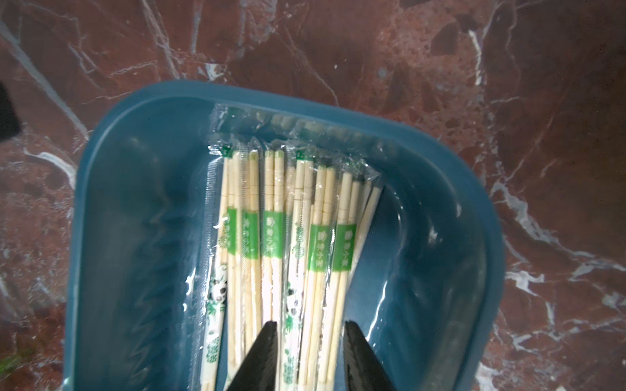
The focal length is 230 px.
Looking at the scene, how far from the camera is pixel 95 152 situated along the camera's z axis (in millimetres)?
92

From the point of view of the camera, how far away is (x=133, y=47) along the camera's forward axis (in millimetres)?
151

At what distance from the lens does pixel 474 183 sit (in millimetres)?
75

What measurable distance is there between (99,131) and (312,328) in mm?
145

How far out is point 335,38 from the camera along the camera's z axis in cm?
13.6

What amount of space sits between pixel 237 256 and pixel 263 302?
0.108 ft

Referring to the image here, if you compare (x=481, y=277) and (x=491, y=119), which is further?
(x=491, y=119)

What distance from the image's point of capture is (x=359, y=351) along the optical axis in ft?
0.247

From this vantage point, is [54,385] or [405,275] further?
[54,385]

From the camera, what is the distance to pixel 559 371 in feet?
0.463

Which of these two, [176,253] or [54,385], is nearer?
[176,253]

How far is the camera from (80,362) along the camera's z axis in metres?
0.108

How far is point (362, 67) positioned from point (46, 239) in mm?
263

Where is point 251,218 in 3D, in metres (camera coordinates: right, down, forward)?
(-0.038, 0.013, 0.141)

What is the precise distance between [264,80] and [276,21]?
32 millimetres

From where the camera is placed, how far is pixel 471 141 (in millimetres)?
134

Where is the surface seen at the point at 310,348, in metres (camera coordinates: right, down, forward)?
(-0.002, 0.092, 0.146)

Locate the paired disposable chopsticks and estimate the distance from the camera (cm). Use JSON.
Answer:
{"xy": [268, 238], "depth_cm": 14.1}
